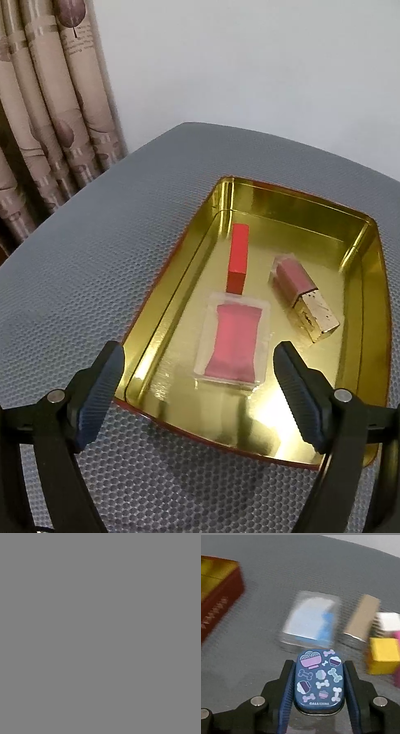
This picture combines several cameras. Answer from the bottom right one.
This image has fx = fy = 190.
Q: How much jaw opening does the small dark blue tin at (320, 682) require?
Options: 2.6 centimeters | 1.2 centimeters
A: 2.6 centimeters
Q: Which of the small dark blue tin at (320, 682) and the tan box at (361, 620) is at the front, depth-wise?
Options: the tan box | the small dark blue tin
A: the small dark blue tin
